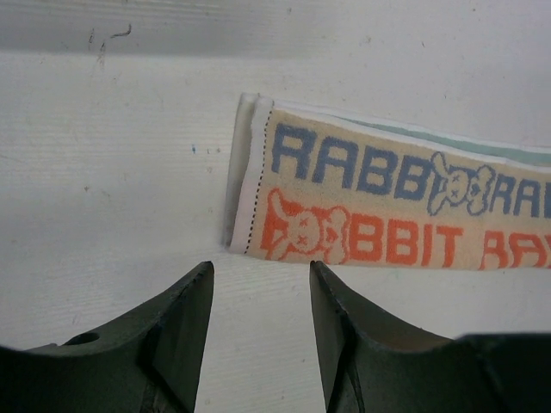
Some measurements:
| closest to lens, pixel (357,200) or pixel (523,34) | Pixel (357,200) |
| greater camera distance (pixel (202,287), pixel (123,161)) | Pixel (123,161) |
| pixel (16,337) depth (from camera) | 222 mm |
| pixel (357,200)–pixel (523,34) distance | 263 mm |
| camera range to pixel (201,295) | 119 mm |
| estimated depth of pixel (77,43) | 219 mm |
